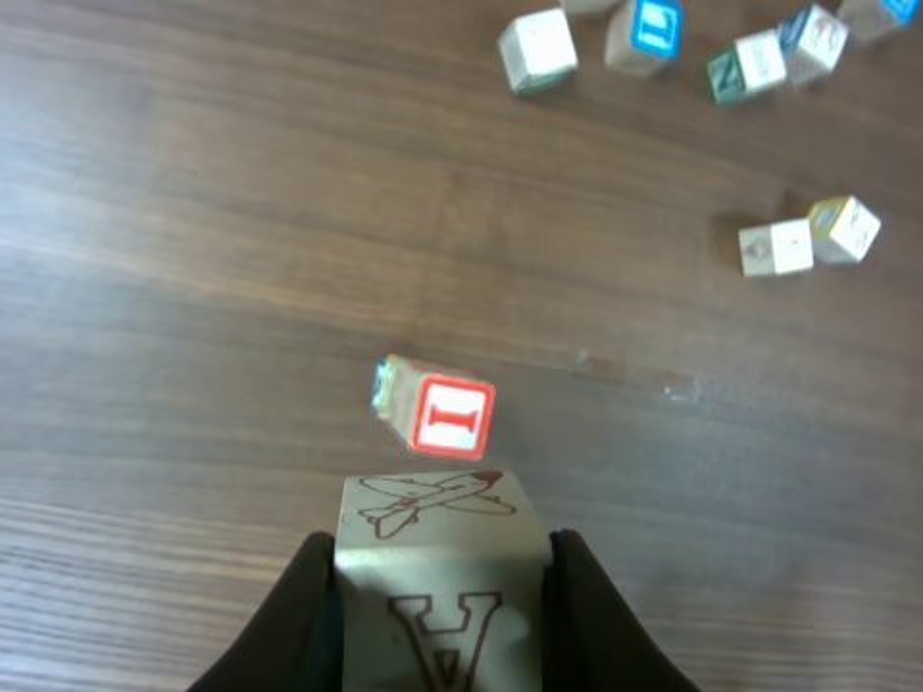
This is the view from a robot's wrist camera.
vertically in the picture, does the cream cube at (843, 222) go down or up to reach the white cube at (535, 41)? Up
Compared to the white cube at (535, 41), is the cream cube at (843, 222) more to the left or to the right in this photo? Right
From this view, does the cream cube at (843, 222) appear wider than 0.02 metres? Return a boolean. True
